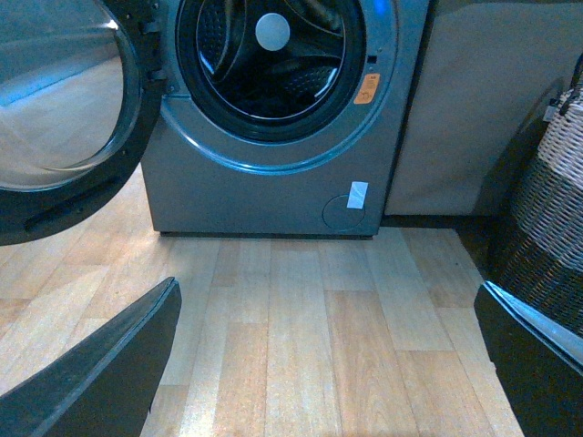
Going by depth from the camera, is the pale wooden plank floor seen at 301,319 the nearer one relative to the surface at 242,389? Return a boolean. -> False
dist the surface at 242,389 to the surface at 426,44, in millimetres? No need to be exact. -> 809 millimeters.
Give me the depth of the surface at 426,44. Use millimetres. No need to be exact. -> 792 millimeters.
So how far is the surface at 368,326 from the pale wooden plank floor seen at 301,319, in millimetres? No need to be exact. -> 152 millimeters.
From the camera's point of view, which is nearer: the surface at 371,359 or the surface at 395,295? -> The surface at 371,359.
